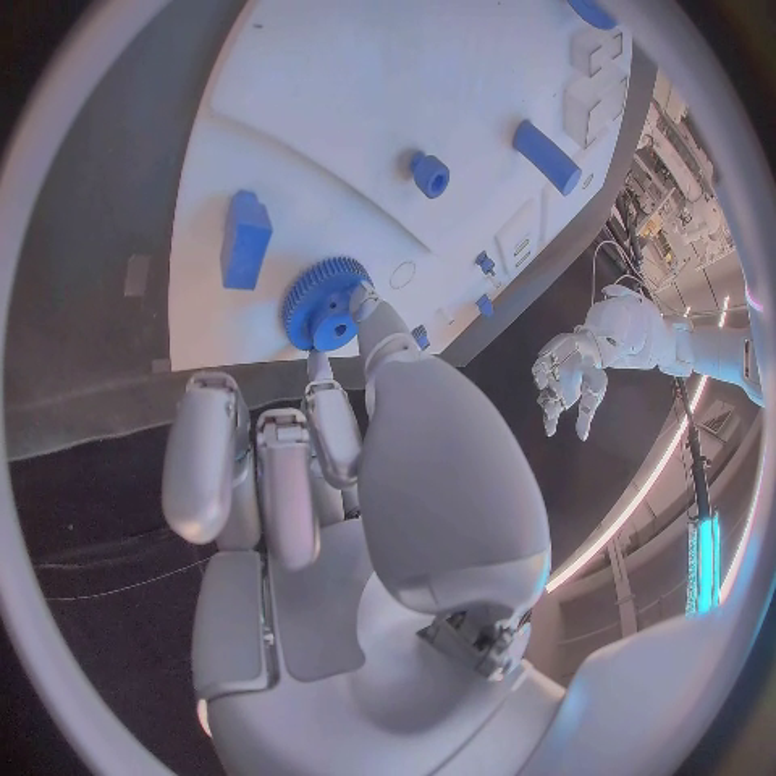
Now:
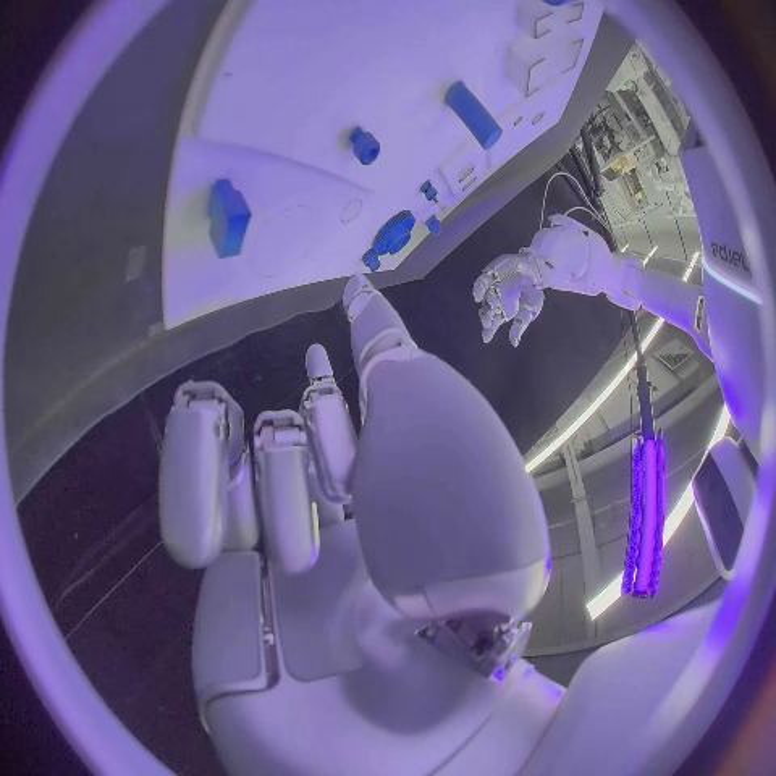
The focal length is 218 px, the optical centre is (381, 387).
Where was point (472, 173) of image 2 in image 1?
[527, 246]
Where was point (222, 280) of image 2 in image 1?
[243, 327]
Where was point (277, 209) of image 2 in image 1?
[314, 250]
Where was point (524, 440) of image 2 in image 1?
[569, 543]
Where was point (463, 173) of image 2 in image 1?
[519, 246]
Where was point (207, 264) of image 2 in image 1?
[220, 300]
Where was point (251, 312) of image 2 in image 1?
[279, 376]
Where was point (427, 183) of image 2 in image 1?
[483, 254]
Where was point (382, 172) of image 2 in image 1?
[442, 226]
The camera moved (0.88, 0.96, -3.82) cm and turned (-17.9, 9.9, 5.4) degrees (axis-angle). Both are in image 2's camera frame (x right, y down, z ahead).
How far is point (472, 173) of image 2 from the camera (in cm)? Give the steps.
Match in image 1: (527, 246)
Lens distortion: too large to triangulate
Estimated depth ≈ 21.8 cm
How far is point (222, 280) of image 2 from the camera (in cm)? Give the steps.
Match in image 1: (243, 327)
Lens distortion: too large to triangulate
Estimated depth ≈ 12.1 cm
